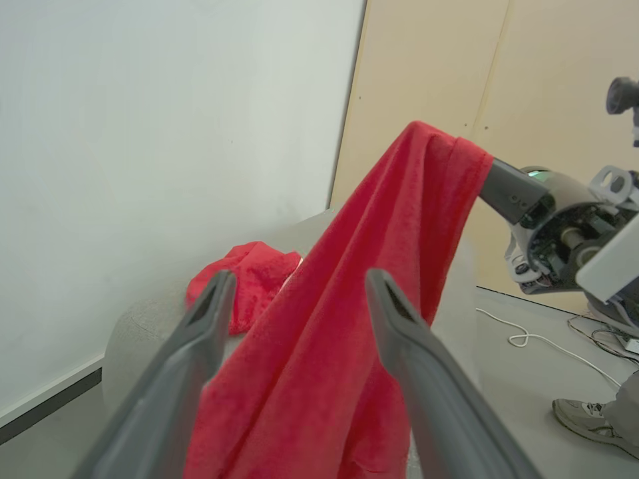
Say the depth of the surface at (94, 150). Give it in inches. No need to be exact.
about 23 inches
I want to know how far the beige panel wall at (431, 80) is from the camera. Give it in inches. No need to be exact.
about 60 inches
Roughly how far is the surface at (114, 305) from the surface at (55, 68) in the actual scene (inches)? No need to be exact.
about 19 inches
Distance of the beige panel wall at (431, 80) relative to the surface at (25, 305) (inches)? No need to be exact.
about 65 inches
